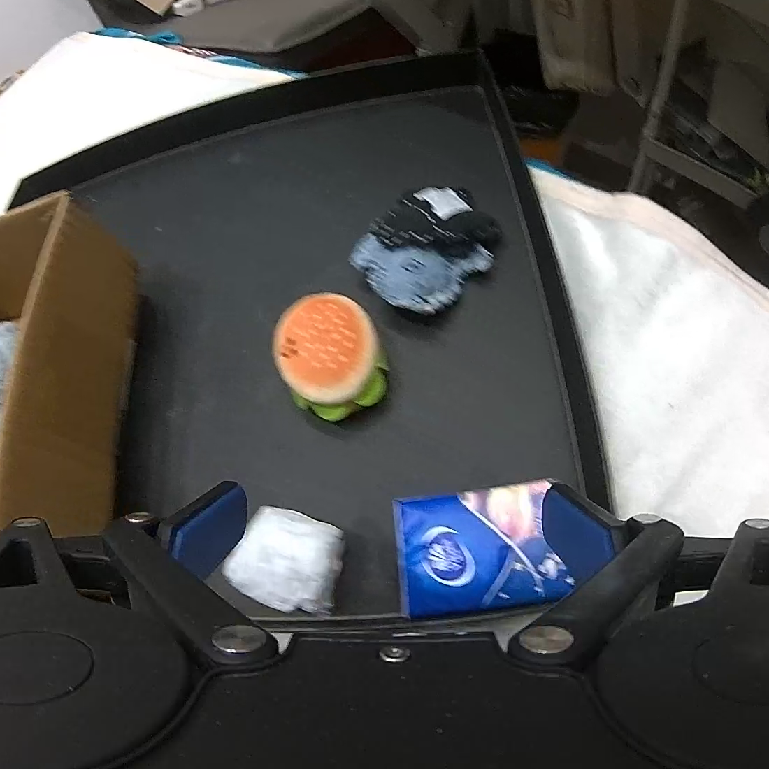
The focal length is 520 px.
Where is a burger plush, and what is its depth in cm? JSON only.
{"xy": [328, 354], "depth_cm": 23.5}
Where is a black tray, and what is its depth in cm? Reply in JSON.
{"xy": [242, 203], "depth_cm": 32.5}
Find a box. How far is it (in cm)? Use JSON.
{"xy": [44, 266], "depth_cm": 20.4}
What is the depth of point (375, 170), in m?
0.318
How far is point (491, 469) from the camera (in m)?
0.231
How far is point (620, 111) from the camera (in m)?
0.617
